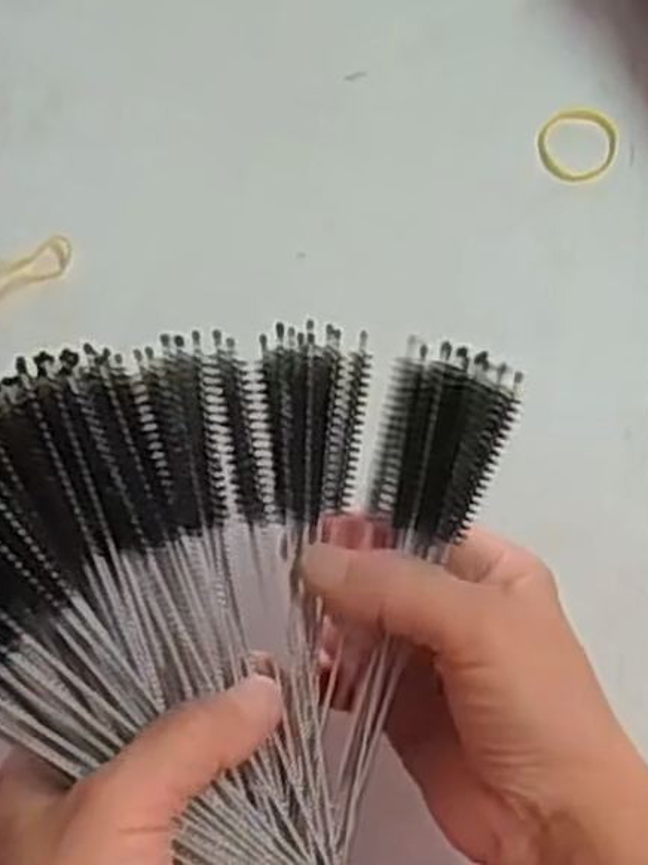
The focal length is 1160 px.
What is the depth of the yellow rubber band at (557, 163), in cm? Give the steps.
Edges: (535, 143), (619, 143)
True size ≈ 3.7 cm
Size in pixels = 619 − 535 = 84 px
Depth = focal length × true size / size in pixels = 1160 × 3.7 / 84 = 51.1 cm
